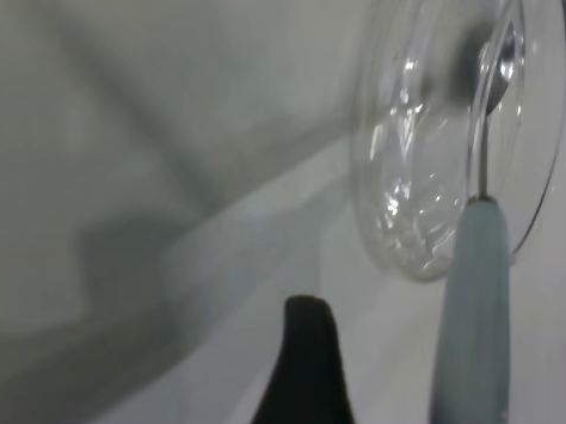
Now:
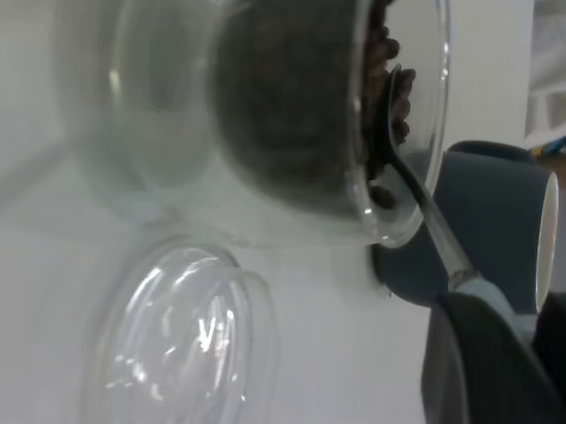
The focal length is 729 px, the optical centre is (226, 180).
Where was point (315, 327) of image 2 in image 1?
[560, 83]
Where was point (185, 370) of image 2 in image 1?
[445, 129]
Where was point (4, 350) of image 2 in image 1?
[272, 94]
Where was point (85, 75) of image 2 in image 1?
out of view
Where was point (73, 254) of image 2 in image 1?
out of view
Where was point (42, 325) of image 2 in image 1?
[308, 64]
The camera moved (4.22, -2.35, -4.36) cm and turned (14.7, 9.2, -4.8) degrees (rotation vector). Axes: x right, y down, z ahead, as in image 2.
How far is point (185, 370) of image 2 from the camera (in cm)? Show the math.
In image 1: (445, 129)
Lens distortion: small
Without the rotation = (445, 129) rotated by (-14.7, -9.2, 4.8) degrees = (320, 330)
Disparity in x = 320 - 185 = 135 px
Pixels from centre = 320 - 226 = 94 px
Depth = (focal length * move right - pixels from centre * move ahead) / disparity = (729 * 4.22 - 94 * (-4.36)) / 135 = (3076.38 - (-409.84)) / 135 = 3486.22 / 135 = 25.8 cm
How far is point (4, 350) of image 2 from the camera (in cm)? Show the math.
In image 1: (272, 94)
Lens distortion: small
Without the rotation = (272, 94) rotated by (-14.7, -9.2, 4.8) degrees = (153, 282)
Disparity in x = 153 - 4 = 149 px
Pixels from centre = 153 - 226 = -73 px
Depth = (focal length * move right - pixels from centre * move ahead) / disparity = (729 * 4.22 - (-73) * (-4.36)) / 149 = (3076.38 - 318.28) / 149 = 2758.1 / 149 = 18.5 cm
